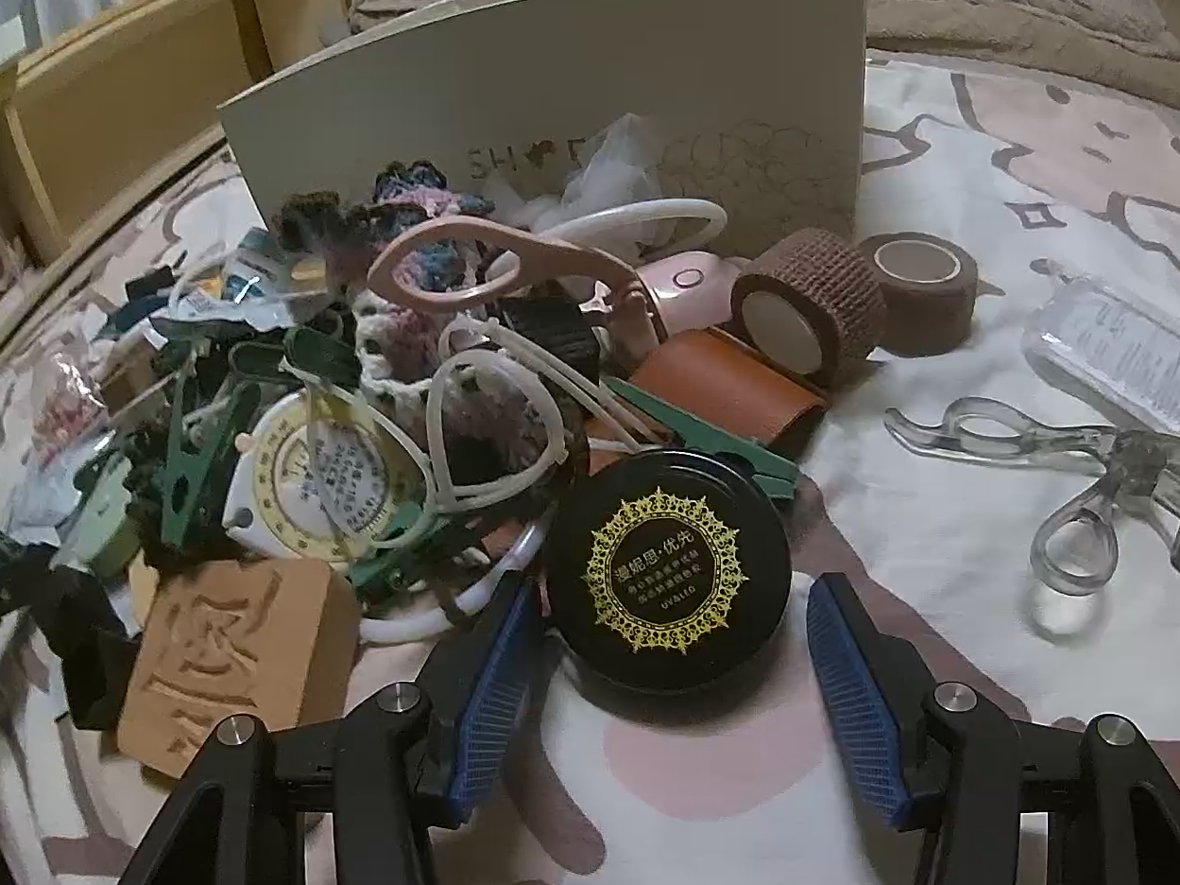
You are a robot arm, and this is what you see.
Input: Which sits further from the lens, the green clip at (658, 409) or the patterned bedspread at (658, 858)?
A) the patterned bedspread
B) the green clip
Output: B) the green clip
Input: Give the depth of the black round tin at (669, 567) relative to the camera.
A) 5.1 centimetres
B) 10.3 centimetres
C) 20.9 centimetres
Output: B) 10.3 centimetres
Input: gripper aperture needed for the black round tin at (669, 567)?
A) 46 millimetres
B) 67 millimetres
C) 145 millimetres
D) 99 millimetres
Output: A) 46 millimetres
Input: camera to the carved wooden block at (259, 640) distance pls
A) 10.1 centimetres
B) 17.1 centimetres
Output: A) 10.1 centimetres
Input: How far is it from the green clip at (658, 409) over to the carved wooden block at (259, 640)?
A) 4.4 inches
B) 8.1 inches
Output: A) 4.4 inches
